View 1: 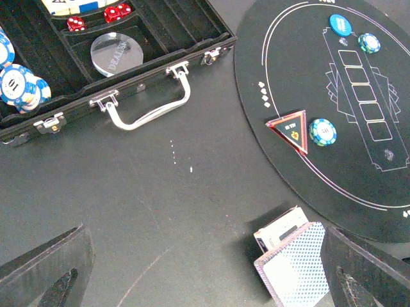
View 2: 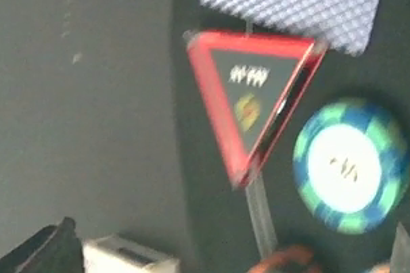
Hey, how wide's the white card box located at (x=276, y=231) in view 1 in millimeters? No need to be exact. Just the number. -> 22
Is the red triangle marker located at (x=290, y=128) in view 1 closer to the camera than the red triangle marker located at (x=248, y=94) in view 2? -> Nope
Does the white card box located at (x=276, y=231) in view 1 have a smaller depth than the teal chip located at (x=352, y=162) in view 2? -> Nope
